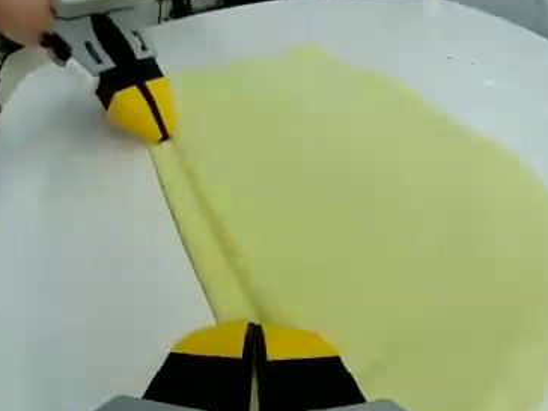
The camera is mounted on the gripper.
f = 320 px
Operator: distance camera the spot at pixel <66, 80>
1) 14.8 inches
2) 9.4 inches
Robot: 1
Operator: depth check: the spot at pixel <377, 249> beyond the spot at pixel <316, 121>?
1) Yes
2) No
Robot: 2
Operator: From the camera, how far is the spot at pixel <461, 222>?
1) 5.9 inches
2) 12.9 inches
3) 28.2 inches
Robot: 1
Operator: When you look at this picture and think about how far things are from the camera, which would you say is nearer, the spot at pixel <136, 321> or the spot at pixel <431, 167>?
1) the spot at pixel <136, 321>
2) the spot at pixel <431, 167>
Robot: 1
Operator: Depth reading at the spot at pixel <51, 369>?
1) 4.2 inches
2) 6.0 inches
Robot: 1
